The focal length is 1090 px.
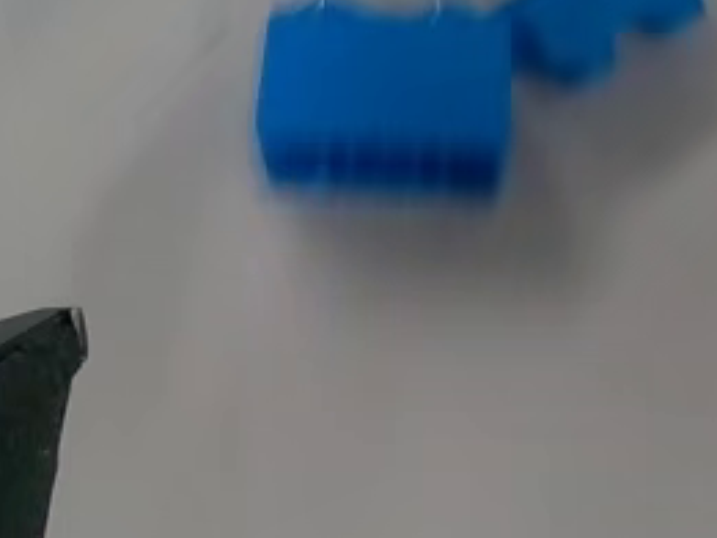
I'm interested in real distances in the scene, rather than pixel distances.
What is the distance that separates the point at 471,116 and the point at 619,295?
1.20 inches

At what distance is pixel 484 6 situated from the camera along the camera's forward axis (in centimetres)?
16.1

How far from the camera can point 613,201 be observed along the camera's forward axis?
0.147 meters

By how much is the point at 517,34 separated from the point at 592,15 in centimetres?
1.0

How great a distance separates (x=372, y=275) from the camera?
145 mm

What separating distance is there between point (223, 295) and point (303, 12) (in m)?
0.038

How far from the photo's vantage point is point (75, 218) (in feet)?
0.491

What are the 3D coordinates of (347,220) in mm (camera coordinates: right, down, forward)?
(-1, -7, 149)

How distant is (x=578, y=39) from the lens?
147 mm

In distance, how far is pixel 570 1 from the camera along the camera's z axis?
0.147 metres

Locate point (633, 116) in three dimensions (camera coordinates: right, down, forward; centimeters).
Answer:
(3.9, -2.2, 15.1)

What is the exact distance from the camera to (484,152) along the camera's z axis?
13.5cm

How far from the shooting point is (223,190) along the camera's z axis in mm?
151

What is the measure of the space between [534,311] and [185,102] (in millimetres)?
59

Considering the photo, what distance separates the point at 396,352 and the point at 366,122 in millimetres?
29

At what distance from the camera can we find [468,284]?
143 mm

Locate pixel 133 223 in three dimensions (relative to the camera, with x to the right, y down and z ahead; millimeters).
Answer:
(-30, -6, 149)
